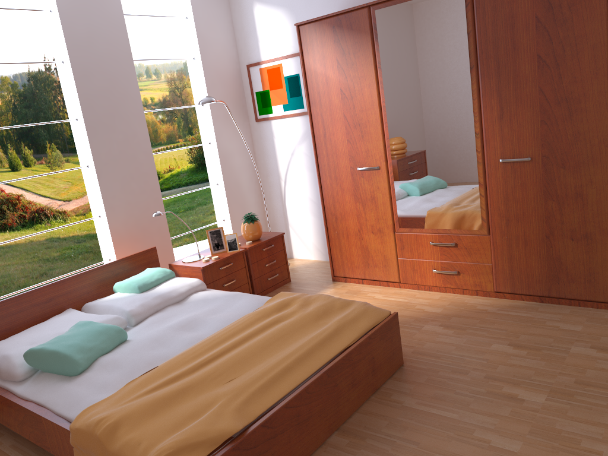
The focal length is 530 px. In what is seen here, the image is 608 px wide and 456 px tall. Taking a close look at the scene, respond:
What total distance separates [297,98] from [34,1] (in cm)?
302

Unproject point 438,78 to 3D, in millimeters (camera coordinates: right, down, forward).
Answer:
(842, -938, 3296)

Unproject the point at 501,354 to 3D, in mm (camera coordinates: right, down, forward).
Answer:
(1025, 658, 2733)

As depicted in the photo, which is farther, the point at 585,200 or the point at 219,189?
the point at 219,189

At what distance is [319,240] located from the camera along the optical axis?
4.84 meters

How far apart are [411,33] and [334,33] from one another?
59 cm

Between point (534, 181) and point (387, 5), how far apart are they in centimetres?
144

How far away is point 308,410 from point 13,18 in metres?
5.08

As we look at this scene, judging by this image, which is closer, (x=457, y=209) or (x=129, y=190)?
(x=457, y=209)

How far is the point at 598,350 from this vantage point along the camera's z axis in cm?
263

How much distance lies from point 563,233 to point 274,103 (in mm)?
2681

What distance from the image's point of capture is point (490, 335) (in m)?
2.96

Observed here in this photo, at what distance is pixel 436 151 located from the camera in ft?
11.3

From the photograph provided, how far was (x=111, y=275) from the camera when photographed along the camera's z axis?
3611 mm

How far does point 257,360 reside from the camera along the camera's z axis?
2.36 metres

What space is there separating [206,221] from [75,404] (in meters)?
4.50

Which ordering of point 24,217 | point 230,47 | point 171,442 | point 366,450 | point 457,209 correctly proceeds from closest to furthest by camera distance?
point 171,442
point 366,450
point 457,209
point 230,47
point 24,217

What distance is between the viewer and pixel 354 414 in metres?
2.41

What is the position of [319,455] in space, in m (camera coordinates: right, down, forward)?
(0.06, 0.93, 2.16)

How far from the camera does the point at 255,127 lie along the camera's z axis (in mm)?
4964

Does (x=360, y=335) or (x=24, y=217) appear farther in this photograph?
(x=24, y=217)

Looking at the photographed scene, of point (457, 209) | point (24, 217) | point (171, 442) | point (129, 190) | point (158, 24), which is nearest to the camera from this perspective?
point (171, 442)

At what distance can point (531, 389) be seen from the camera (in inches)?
94.1
